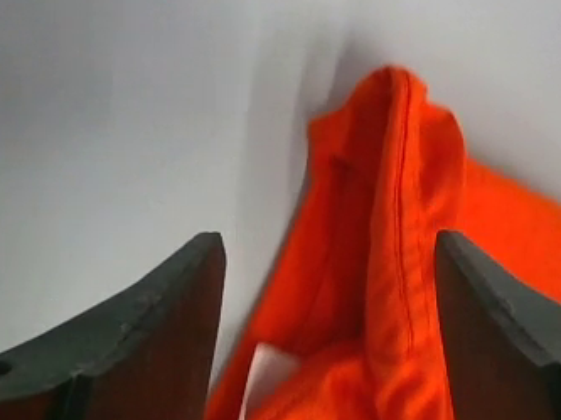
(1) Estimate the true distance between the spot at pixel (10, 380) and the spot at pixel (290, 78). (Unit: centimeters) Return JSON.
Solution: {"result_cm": 14.8}
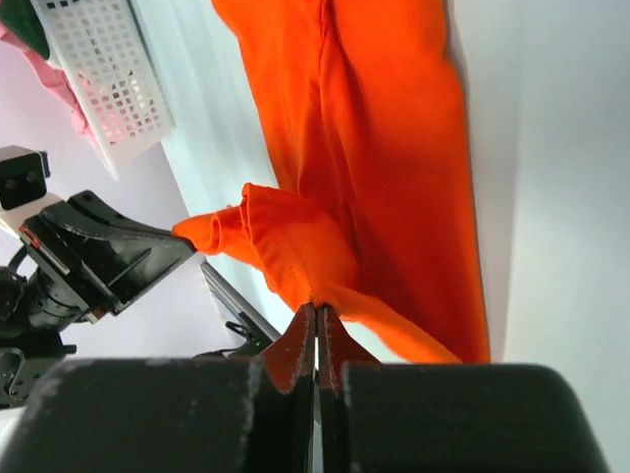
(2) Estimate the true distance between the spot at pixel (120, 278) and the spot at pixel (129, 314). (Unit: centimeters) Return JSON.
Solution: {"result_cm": 59.3}
